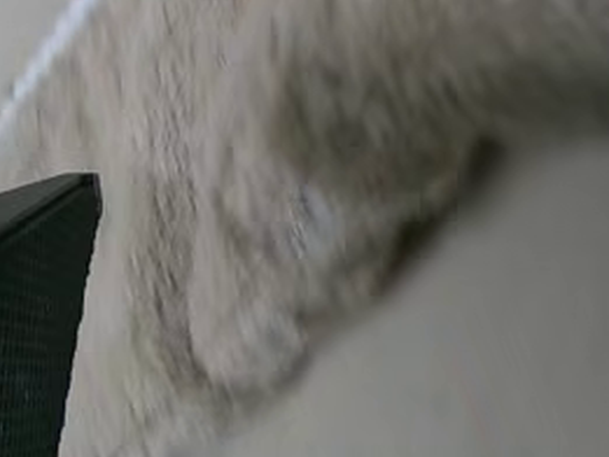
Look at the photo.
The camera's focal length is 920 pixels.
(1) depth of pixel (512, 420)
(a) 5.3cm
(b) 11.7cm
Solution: b
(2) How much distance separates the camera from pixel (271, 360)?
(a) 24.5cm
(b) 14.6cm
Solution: b
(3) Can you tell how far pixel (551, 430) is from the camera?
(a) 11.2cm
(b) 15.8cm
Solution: a
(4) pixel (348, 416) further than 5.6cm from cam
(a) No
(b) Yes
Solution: b
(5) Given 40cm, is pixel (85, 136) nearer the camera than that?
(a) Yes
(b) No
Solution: a
